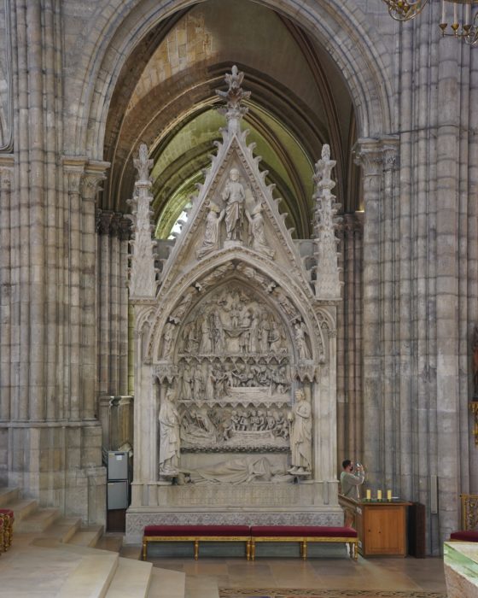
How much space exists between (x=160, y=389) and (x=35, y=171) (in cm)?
352

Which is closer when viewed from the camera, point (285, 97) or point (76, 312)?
point (76, 312)

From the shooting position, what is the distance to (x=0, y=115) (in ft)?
42.9

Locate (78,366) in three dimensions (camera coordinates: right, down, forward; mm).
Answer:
(-2293, 960, 13023)

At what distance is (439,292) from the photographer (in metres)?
12.6

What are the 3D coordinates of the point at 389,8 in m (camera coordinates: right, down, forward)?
(1.53, -2.95, 9.21)

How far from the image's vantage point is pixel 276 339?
43.2 ft

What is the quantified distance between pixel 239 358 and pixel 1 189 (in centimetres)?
417

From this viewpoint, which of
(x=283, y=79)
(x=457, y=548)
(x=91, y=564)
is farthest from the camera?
(x=283, y=79)

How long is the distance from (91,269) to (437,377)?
17.0 feet

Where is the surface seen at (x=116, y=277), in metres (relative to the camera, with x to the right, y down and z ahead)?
(-2.77, -0.49, 20.52)

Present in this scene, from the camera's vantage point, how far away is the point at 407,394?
12.9m

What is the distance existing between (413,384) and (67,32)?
708 centimetres

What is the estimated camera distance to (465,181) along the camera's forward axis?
1290 centimetres

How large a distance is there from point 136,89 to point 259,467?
10.5m

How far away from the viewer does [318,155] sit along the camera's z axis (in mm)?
21312

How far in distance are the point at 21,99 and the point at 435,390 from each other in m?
7.10

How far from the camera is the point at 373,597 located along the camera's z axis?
986cm

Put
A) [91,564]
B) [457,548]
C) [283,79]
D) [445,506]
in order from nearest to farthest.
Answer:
[457,548], [91,564], [445,506], [283,79]

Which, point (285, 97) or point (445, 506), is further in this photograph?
point (285, 97)

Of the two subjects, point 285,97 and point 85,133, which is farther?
point 285,97

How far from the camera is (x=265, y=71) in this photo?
20.9 m

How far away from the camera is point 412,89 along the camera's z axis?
1311 centimetres
